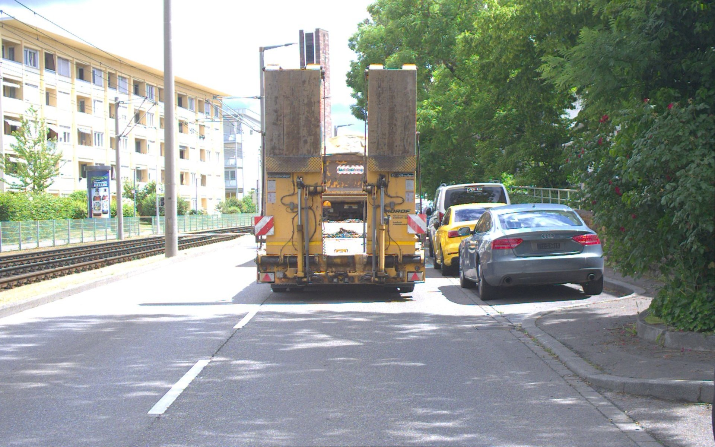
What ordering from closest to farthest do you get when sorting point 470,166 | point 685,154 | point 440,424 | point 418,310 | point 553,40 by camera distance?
point 440,424 < point 685,154 < point 418,310 < point 553,40 < point 470,166

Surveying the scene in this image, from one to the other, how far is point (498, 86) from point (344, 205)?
1080 centimetres

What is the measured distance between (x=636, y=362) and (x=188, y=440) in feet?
15.4

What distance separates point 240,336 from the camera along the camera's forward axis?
1438cm

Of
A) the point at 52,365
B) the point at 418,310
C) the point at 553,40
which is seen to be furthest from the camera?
the point at 553,40

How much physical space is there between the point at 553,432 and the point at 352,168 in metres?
21.5

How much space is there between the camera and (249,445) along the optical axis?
791cm

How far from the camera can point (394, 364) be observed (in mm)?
11810

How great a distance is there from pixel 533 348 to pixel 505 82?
2535 centimetres

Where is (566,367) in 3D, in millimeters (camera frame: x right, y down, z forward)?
(1910, 1329, 11520)

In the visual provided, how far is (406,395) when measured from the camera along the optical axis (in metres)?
10.1

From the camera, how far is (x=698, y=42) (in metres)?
11.7

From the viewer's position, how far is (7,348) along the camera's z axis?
13.1 metres

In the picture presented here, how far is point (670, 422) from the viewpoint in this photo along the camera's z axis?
8676 mm

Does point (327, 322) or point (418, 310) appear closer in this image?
point (327, 322)

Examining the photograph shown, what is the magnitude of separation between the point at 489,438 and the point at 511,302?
1044 centimetres

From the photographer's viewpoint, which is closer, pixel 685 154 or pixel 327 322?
pixel 685 154

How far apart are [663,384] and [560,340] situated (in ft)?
12.0

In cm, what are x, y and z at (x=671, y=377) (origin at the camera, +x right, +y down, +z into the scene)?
(250, 124, 1007)

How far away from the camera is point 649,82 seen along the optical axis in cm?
1255

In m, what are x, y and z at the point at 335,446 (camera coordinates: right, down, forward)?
(-0.12, 1.42, 8.03)

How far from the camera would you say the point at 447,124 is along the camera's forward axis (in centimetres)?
3916

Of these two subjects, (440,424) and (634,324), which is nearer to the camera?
(440,424)
